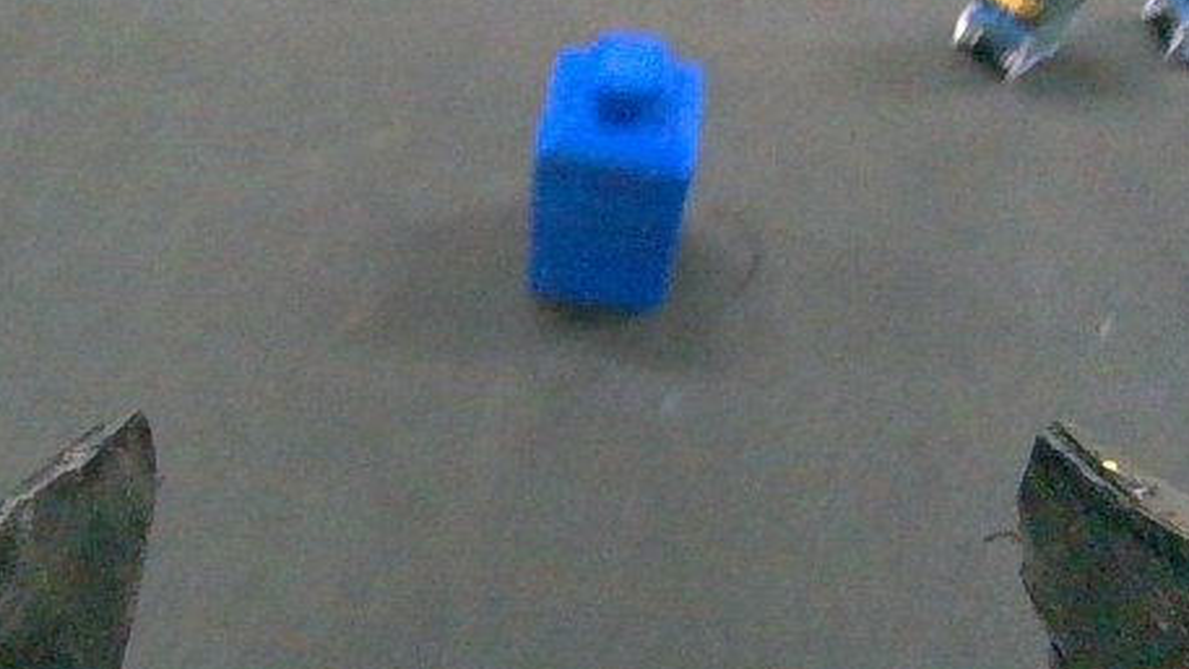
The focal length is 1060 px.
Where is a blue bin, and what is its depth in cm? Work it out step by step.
Pixel: (620, 123)
Edge pixels: (538, 156), (689, 181)
Size in pixels = sqrt((689 - 538)**2 + (181 - 156)**2) = 153 px
Real size ~ 4.3 cm
Distance from the camera = focal length * real size / size in pixels = 1060 * 4.3 / 153 = 29.8 cm
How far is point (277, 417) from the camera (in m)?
0.32
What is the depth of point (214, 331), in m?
0.34
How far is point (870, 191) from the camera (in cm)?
38.3
